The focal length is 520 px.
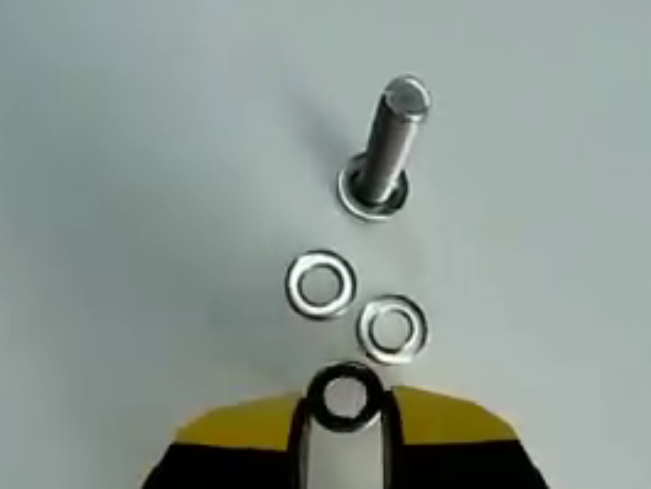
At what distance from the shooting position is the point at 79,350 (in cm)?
13.9

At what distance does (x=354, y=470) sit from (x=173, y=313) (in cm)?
6.7

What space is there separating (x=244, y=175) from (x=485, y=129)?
0.248 feet

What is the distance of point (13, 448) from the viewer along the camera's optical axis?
132 mm

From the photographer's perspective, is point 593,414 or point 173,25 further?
point 173,25

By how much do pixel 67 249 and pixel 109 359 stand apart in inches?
1.40

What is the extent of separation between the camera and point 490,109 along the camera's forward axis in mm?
156

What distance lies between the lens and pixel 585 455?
0.447 feet

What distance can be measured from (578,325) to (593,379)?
18 millimetres

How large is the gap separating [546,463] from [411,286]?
69 millimetres

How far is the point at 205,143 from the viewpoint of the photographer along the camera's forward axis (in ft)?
0.496

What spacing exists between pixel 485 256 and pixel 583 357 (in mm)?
45

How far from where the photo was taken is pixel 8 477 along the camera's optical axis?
130 millimetres

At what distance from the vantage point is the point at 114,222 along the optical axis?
146 millimetres

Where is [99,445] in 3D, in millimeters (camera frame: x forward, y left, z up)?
(134, 65, -61)

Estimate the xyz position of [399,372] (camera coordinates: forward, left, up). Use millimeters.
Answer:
(140, -20, -36)

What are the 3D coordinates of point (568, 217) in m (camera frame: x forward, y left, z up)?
(0.150, -0.076, 0.007)

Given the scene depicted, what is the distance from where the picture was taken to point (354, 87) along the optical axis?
0.156 m

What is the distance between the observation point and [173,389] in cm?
13.8
